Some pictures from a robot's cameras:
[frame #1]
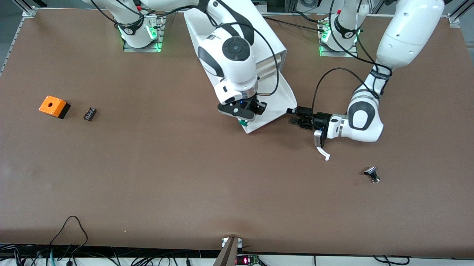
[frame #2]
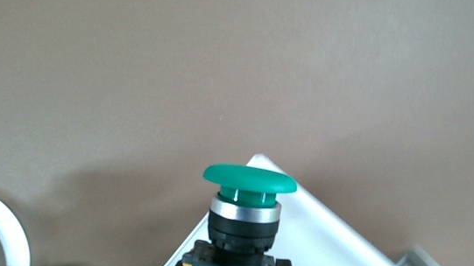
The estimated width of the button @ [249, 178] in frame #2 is 1.6 cm.
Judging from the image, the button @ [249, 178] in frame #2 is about 3.4 cm long.
